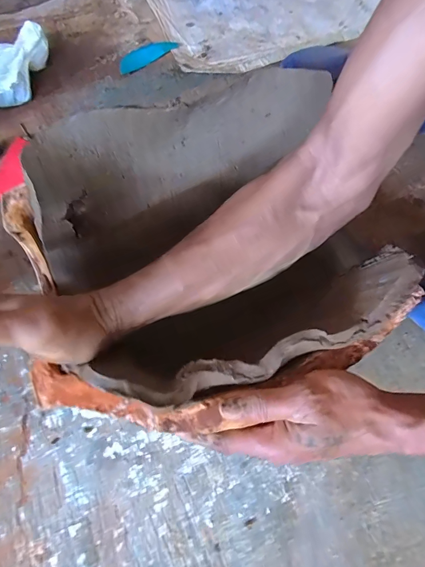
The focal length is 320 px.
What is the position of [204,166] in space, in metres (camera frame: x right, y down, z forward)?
(-0.010, -0.128, 0.341)

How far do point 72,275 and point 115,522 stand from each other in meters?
0.27

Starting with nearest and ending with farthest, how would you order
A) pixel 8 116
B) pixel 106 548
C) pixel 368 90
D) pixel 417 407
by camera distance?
pixel 368 90, pixel 417 407, pixel 106 548, pixel 8 116

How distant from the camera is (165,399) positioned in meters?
0.23

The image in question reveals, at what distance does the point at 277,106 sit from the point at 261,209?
13.0cm

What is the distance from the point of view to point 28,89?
0.48m

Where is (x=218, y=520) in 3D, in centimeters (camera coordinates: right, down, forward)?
(0.5, 24.9, 36.4)

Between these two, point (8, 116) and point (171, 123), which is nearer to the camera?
point (171, 123)

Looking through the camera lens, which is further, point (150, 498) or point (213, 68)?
point (213, 68)

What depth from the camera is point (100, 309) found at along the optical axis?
0.24 meters

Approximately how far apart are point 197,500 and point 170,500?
0.098ft

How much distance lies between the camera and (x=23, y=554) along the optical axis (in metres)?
0.35

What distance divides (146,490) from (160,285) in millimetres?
251

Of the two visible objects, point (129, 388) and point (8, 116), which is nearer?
point (129, 388)

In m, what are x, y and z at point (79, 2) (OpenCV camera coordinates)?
(-0.261, -0.549, 0.575)

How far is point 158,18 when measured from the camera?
566mm

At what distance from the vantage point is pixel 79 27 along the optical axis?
0.57 meters

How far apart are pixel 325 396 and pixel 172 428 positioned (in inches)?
4.52

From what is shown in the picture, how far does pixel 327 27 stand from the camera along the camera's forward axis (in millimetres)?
567

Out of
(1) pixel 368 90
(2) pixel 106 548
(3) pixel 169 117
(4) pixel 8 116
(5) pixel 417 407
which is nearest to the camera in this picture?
(1) pixel 368 90

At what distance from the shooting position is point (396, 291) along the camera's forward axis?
0.26 meters

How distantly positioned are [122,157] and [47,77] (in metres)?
0.37

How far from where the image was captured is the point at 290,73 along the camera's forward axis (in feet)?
1.00
